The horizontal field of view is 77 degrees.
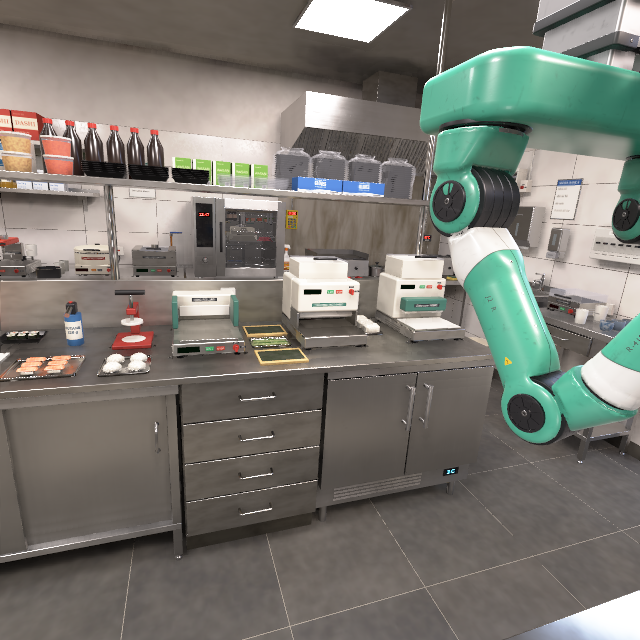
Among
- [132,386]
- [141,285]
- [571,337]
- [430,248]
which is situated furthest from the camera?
[430,248]

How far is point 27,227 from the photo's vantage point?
3.44 m

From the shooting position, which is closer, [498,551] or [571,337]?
[498,551]

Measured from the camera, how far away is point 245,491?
177.8 cm

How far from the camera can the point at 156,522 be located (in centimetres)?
172.4

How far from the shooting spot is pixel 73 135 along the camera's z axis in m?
1.87

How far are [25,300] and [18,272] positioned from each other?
4.944ft

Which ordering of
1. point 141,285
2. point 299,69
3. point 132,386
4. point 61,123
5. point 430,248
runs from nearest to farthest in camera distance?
point 132,386, point 141,285, point 61,123, point 299,69, point 430,248

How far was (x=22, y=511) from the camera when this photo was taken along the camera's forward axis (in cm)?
152.8

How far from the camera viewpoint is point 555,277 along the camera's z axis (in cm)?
331.7

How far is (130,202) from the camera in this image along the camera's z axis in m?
3.63

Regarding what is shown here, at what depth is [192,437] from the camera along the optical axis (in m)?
1.62

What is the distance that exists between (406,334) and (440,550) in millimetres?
1050

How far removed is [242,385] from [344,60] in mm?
3077

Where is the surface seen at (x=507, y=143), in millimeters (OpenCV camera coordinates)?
(255, -240, 543)

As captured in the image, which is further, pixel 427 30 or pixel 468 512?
pixel 427 30

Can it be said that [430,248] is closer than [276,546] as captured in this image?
No

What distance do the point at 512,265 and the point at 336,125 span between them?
3.05 metres

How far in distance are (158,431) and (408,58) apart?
3361 mm

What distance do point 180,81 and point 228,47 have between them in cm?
55.5

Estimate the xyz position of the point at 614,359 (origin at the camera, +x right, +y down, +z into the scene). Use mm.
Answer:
(316, 42, 429)

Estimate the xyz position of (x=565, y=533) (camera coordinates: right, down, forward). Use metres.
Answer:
(1.267, 1.102, 2.063)

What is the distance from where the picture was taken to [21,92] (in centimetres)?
318.5
